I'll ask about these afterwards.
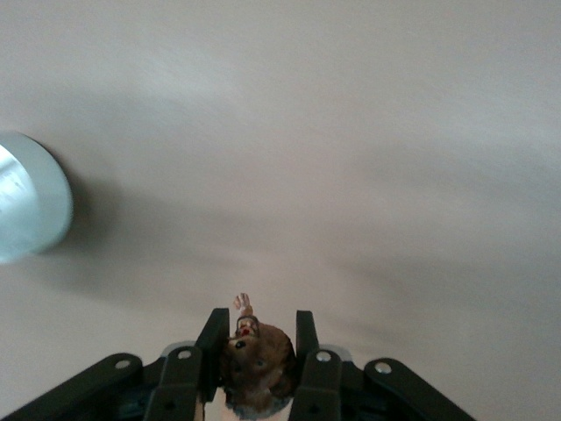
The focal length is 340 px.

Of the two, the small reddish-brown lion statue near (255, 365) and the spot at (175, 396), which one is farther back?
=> The farther one is the small reddish-brown lion statue near (255, 365).
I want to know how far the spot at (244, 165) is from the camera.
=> Roughly 0.29 m.
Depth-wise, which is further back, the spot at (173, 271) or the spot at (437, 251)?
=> The more distant is the spot at (173, 271).
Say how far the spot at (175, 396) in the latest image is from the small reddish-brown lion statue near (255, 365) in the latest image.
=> Looks like 0.04 m.
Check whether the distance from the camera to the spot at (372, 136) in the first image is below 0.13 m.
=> no
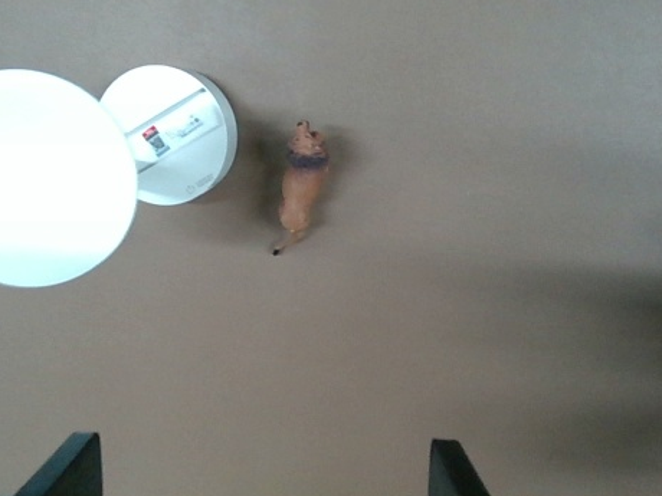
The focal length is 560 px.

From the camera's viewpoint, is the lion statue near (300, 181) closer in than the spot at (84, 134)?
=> no
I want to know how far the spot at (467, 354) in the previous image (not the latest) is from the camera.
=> I'd say 0.29 m.
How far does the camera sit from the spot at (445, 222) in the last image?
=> It's 0.51 m away.
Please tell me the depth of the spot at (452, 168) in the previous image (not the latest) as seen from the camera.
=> Somewhere near 0.26 m.
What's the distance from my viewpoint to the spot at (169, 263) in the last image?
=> The camera is 0.54 m from the spot at (169, 263) in the last image.
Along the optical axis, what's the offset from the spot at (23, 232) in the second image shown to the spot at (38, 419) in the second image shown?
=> by 0.30 m
